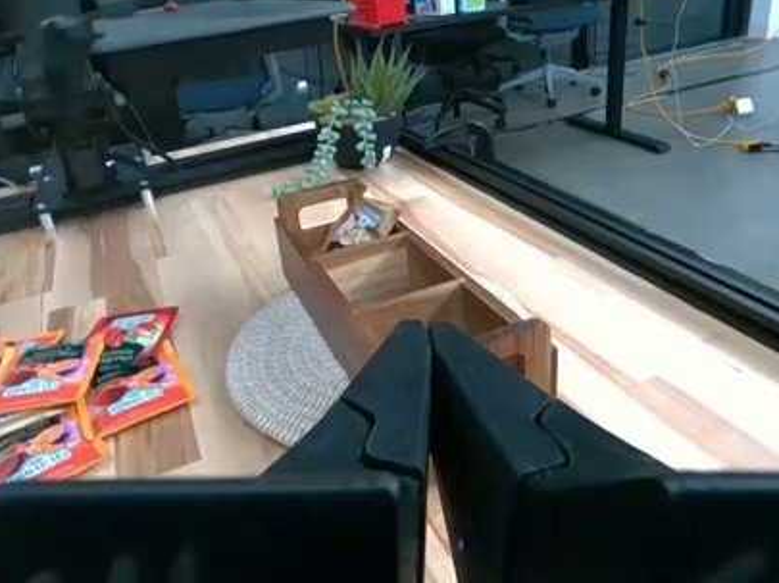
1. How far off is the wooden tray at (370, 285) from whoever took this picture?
417 millimetres
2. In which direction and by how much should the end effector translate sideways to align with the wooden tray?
left by 16 millimetres
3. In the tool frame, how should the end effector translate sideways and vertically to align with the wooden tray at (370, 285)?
left by 16 millimetres / down by 120 millimetres
